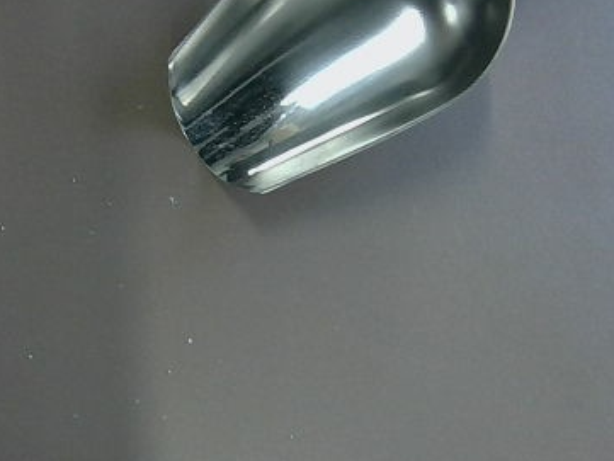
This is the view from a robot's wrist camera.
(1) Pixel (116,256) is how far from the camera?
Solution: 0.345 m
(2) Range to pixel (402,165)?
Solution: 0.353 m
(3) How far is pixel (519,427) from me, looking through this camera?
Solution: 0.356 m
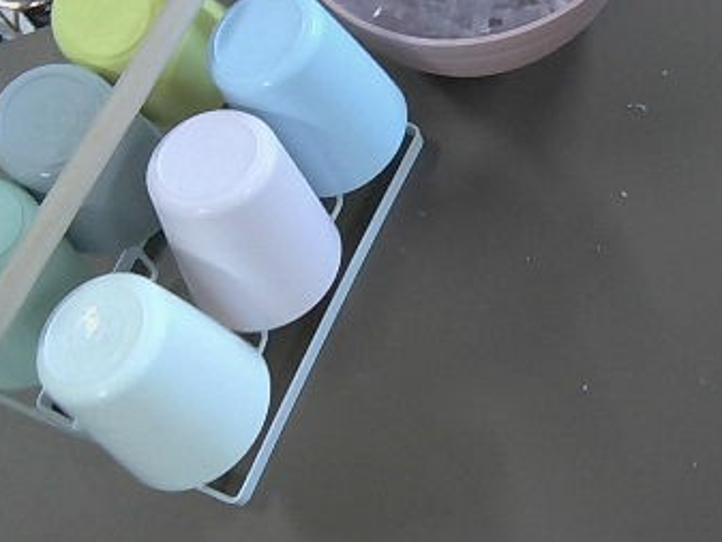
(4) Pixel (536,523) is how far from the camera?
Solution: 0.500 m
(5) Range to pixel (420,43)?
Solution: 0.512 m
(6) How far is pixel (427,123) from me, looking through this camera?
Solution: 0.592 m
